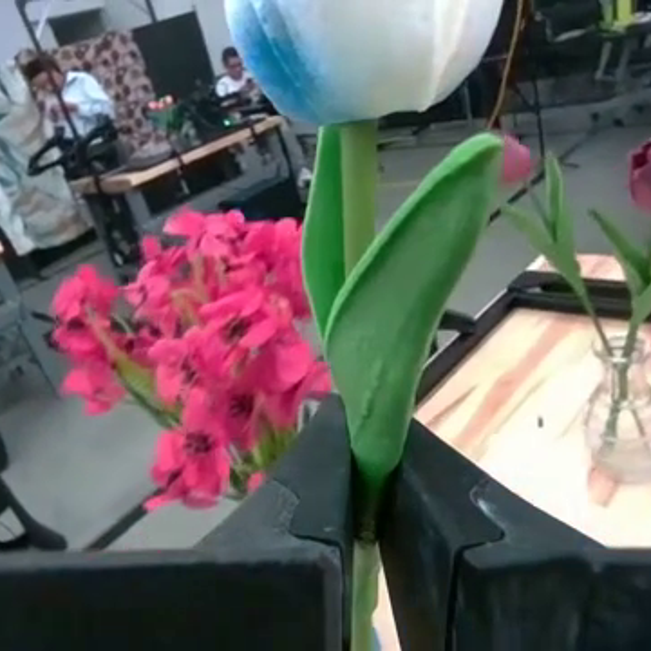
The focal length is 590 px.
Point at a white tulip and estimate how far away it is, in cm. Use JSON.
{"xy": [355, 53], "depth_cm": 7.4}
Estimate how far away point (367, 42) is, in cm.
7.4
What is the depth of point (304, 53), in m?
0.076
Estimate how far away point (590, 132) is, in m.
4.198
